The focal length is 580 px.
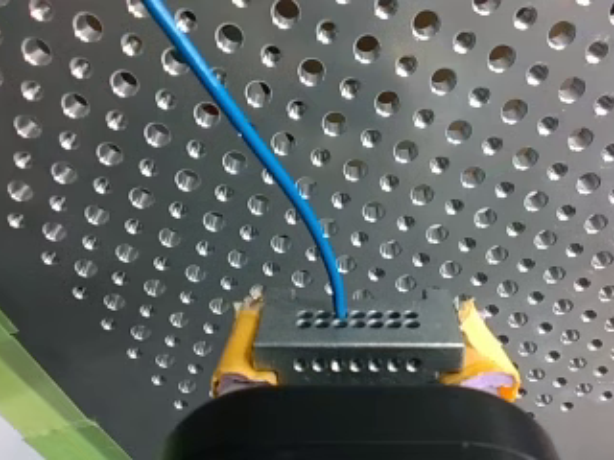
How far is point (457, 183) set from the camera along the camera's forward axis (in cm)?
21.8

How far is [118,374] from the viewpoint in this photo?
0.284 m

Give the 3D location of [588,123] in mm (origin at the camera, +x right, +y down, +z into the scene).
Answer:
(101, -38, 203)

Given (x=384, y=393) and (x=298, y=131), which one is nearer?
(x=384, y=393)

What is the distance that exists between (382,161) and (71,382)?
18.9cm

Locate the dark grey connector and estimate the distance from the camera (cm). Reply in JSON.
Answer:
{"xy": [359, 340], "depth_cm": 11.2}

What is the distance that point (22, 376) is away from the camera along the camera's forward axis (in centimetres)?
28.7

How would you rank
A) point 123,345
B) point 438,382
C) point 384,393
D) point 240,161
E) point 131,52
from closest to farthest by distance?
point 384,393 < point 438,382 < point 131,52 < point 240,161 < point 123,345

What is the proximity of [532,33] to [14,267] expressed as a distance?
219 mm

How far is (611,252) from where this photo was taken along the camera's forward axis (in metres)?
0.234

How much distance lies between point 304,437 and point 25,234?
0.199 metres

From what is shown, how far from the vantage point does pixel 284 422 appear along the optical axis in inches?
3.10

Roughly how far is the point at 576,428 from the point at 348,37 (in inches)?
9.48

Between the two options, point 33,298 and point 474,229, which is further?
point 33,298

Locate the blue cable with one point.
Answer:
[254, 144]

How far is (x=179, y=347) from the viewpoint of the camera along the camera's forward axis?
273mm

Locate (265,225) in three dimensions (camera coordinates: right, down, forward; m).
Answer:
(-0.016, -0.002, 0.232)

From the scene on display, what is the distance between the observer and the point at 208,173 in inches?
8.66

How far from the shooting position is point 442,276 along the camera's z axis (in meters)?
0.244
